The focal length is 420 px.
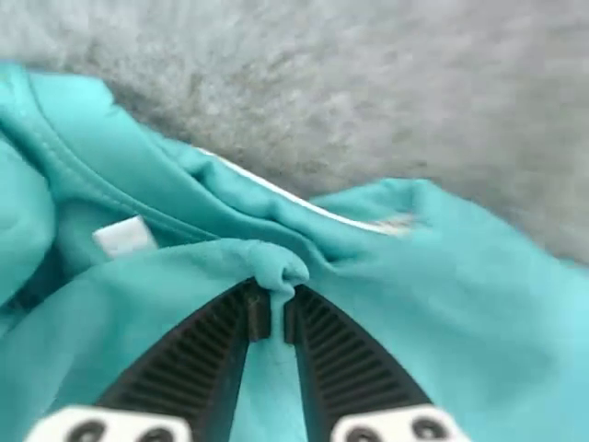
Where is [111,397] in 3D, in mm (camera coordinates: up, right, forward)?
(-35, -34, 81)

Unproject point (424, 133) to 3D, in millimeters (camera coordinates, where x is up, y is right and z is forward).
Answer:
(35, 57, 178)

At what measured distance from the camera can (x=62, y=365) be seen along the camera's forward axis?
0.147 meters

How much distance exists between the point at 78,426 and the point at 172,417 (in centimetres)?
1.6

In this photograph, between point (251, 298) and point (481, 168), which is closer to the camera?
point (251, 298)

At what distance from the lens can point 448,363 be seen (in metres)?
0.166

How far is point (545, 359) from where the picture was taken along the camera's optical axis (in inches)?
6.50

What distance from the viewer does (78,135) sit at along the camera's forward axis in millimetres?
144

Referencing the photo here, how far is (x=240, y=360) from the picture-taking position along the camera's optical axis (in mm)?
113

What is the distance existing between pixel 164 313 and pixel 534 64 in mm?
167

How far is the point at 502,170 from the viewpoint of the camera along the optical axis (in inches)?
7.10

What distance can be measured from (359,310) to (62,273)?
0.366ft

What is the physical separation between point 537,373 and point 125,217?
17.0 cm

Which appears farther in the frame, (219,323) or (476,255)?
(476,255)

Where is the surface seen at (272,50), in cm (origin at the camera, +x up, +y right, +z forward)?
(6.7, -0.7, 16.7)

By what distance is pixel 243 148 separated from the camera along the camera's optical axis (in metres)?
0.178

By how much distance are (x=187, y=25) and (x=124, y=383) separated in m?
0.133

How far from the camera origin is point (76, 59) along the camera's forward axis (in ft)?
0.534

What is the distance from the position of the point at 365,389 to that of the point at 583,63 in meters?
0.156

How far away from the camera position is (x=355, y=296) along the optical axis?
0.534 ft

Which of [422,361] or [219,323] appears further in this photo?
[422,361]
